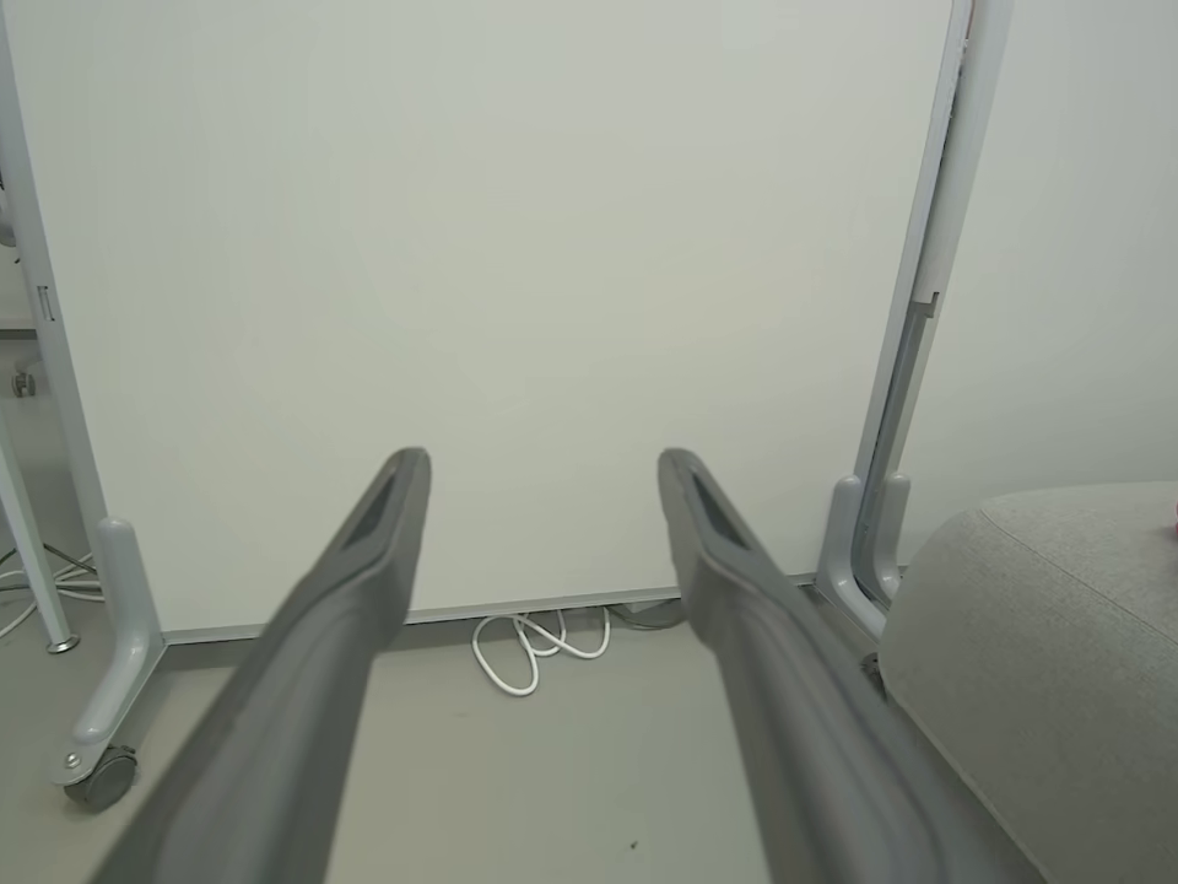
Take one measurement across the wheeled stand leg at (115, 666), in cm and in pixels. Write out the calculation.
Real size ~ 27.3 cm
Edges: (87, 808), (139, 549)
Size in pixels = sqrt((139 - 87)**2 + (808 - 549)**2) = 264 px
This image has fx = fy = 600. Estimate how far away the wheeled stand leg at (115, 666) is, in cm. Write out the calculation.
Distance from the camera = focal length * real size / size in pixels = 600 * 27.3 / 264 = 62.0 cm
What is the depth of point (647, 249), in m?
0.686
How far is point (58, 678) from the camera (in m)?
0.765
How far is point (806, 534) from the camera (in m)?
0.878
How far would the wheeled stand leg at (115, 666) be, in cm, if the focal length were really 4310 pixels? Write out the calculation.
Distance from the camera = focal length * real size / size in pixels = 4310 * 27.3 / 264 = 445.7 cm
